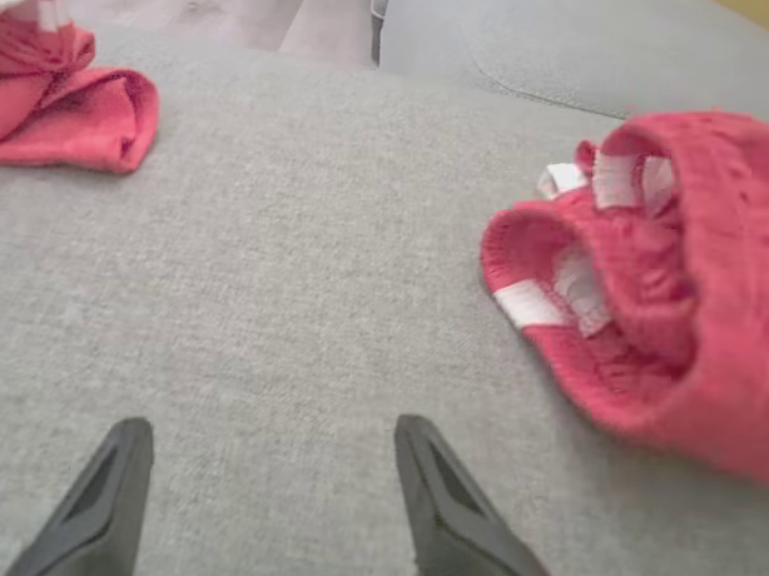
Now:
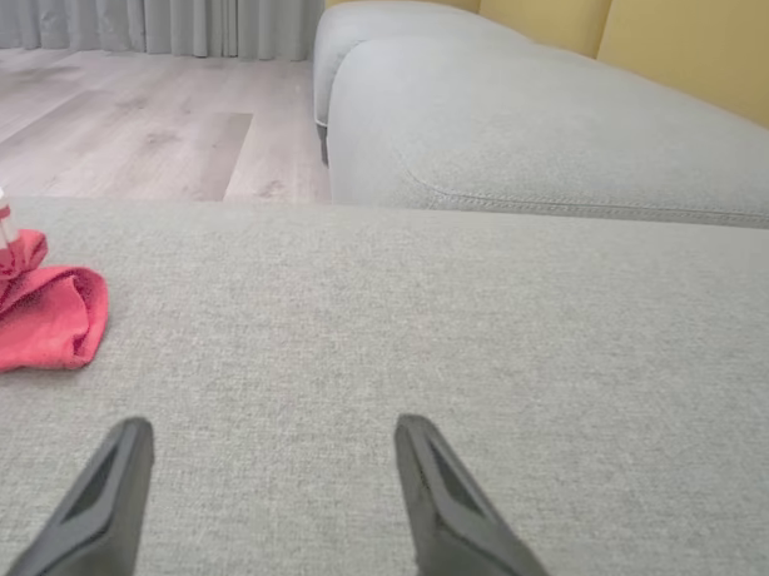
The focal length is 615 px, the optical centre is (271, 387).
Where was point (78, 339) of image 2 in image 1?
[125, 143]
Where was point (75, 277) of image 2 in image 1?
[126, 80]
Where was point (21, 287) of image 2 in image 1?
[67, 83]
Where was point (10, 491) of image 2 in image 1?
[44, 278]
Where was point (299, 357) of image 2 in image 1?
[359, 199]
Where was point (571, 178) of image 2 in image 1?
[646, 94]
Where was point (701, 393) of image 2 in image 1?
out of view
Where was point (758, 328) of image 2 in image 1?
out of view
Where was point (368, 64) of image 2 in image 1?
out of view
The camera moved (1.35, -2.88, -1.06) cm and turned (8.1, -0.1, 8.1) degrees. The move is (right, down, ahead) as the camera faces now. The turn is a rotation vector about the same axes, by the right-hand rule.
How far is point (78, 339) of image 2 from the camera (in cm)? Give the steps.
Same point in image 1: (125, 143)
Lens distortion: small
With the camera's turn undone = (125, 143) rotated by (-8.1, 0.1, -8.1) degrees = (107, 260)
Parallax in y = 260 - 339 = -79 px
Pixels from centre = 260 - 387 = -127 px
Depth = (focal length · move down - pixels from centre · move ahead) / parallax = (615 · (-2.88) - (-127) · (-1.06)) / (-79) = (-1771.2 - 134.62) / (-79) = -1905.82 / (-79) = 24.1 cm
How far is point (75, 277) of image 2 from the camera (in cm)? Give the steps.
Same point in image 1: (126, 80)
Lens distortion: small
With the camera's turn undone = (126, 80) rotated by (-8.1, 0.1, -8.1) degrees = (101, 203)
Parallax in y = 203 - 277 = -74 px
Pixels from centre = 203 - 387 = -184 px
Depth = (focal length · move down - pixels from centre · move ahead) / parallax = (615 · (-2.88) - (-184) · (-1.06)) / (-74) = (-1771.2 - 195.04) / (-74) = -1966.24 / (-74) = 26.6 cm
